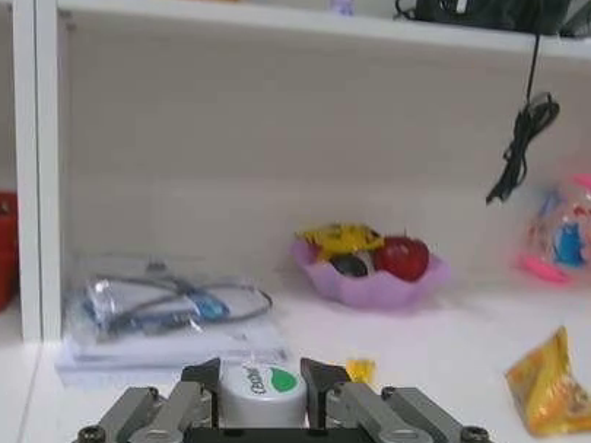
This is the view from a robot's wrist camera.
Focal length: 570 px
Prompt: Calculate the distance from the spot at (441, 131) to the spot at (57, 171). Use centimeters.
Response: 60.9 cm.

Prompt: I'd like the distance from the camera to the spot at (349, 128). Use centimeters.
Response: 87.9 cm.

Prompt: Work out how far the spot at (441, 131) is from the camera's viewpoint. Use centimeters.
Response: 92.9 cm.

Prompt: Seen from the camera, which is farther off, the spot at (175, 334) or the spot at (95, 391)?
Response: The spot at (175, 334).

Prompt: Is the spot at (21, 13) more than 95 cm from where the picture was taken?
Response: No.

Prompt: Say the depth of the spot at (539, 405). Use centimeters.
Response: 51.8 cm.

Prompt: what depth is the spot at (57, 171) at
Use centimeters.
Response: 53.4 cm.

